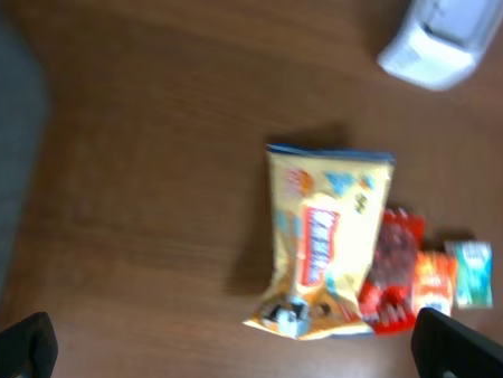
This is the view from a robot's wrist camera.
> How big is the sideways gap from the hand to the yellow snack packet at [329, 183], and which way? Reply in plain English.
From here, 102 millimetres to the right.
> I want to know how far the yellow snack packet is from the camera. Reply in plain English.
It's roughly 405 millimetres from the lens.
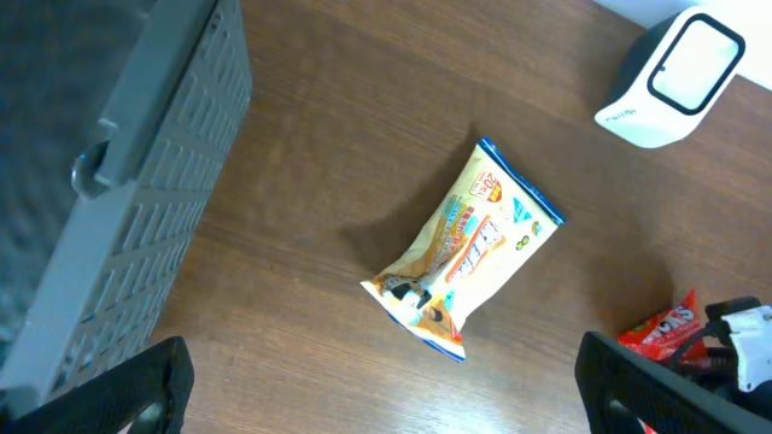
> How big is the sideways gap from the hand to the yellow snack packet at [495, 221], and which way? Reply in plain English.
From here, 113 millimetres to the right.
> I want to know how far the yellow snack packet is from the camera. Reply in plain English.
It's roughly 415 millimetres from the lens.
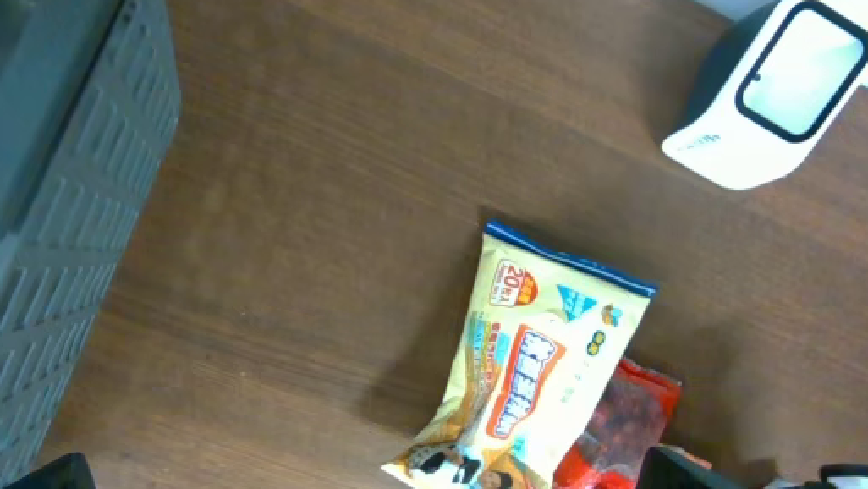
> How big is the sideways gap from the hand to the yellow snack packet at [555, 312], and which way? Reply in plain English.
From here, 140 millimetres to the right.
> I want to know how far the yellow snack packet is from the camera. Reply in plain English.
It's roughly 417 millimetres from the lens.
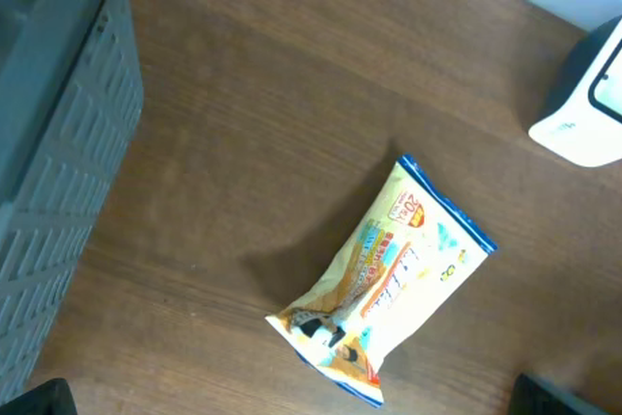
> How big is the sideways gap from the hand to the yellow snack packet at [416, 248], and which way? Reply in plain English.
From here, 113 millimetres to the right.
> I want to know how far the yellow snack packet is from the camera. Reply in plain English.
It's roughly 414 millimetres from the lens.
